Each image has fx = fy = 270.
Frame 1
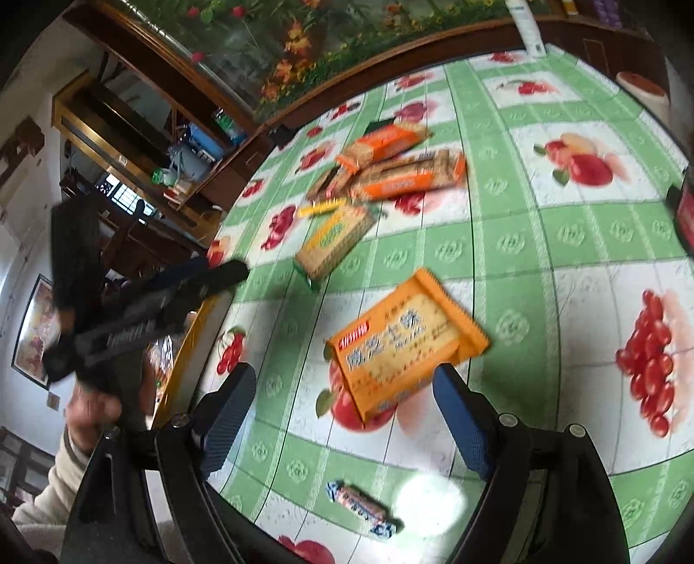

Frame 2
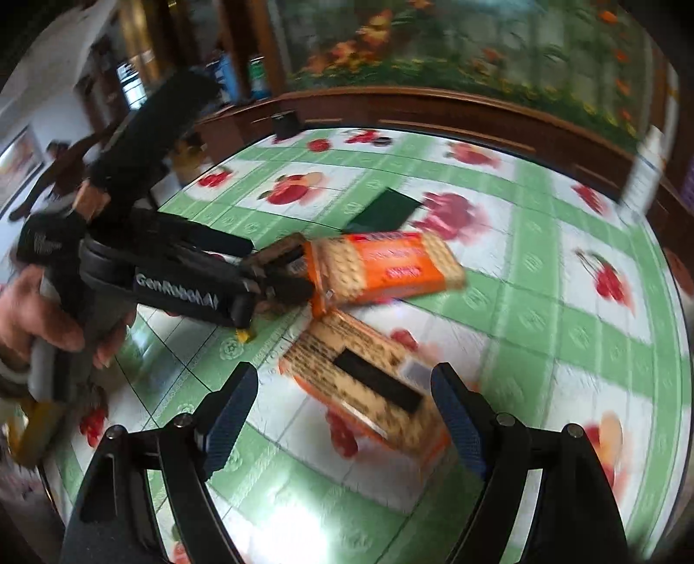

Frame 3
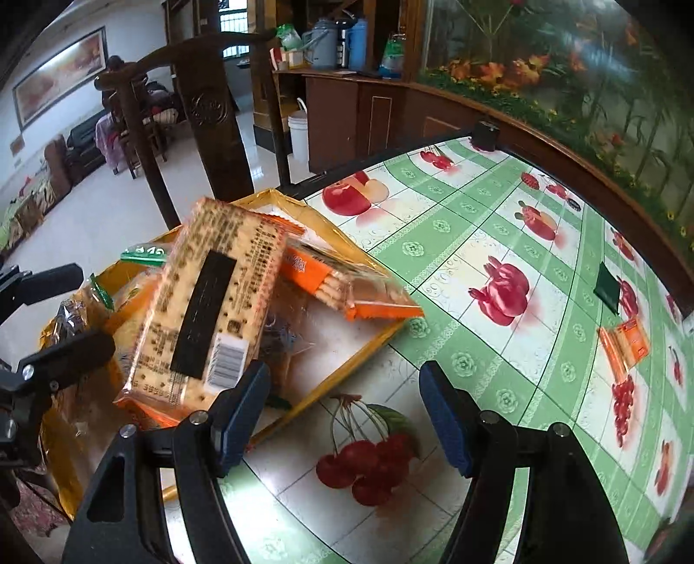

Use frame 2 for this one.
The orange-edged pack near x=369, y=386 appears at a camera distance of fourteen centimetres.
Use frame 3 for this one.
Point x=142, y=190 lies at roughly one hundred seventy-five centimetres from the camera.
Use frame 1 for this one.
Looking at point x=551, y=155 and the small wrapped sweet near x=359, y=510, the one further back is point x=551, y=155.
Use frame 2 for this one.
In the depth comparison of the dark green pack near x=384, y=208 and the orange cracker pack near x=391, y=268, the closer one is the orange cracker pack.
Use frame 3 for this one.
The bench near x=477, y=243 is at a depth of twenty-seven centimetres.
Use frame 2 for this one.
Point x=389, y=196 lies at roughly twenty-nine centimetres from the camera.
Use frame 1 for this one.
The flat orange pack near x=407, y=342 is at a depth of sixteen centimetres.
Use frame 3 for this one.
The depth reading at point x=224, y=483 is thirteen centimetres.
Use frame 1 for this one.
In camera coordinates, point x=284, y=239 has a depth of thirty-six centimetres.
